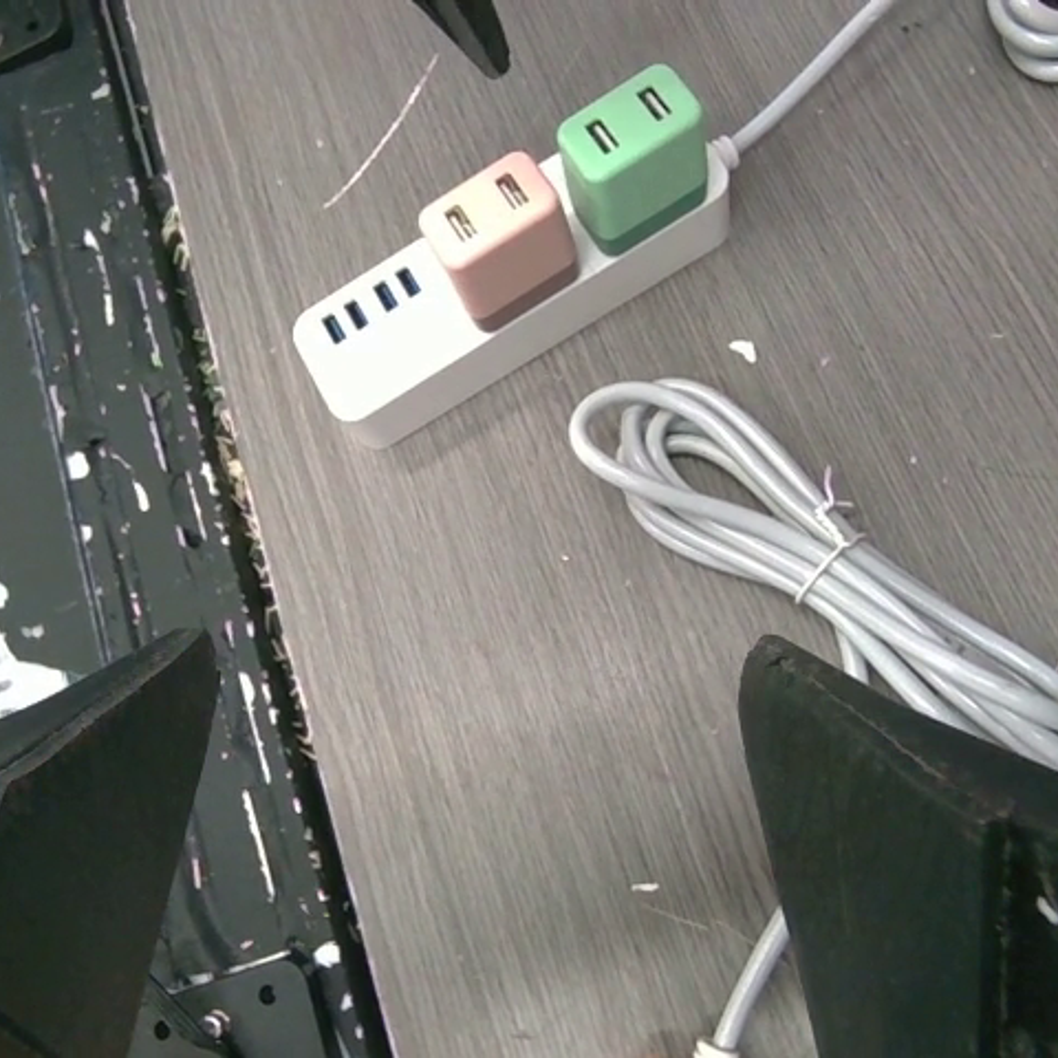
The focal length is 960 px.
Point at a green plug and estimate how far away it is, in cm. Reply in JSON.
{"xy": [633, 142], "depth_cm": 27.7}
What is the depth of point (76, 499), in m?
0.382
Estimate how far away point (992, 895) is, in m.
0.073
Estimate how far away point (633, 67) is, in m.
0.369
